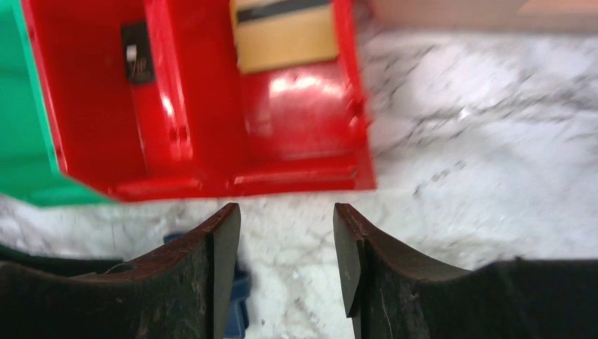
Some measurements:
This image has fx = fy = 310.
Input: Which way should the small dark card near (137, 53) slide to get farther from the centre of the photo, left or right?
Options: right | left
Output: left
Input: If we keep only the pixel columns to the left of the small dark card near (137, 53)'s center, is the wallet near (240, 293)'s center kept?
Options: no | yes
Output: no
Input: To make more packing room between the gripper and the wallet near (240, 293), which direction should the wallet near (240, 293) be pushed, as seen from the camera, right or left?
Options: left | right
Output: left
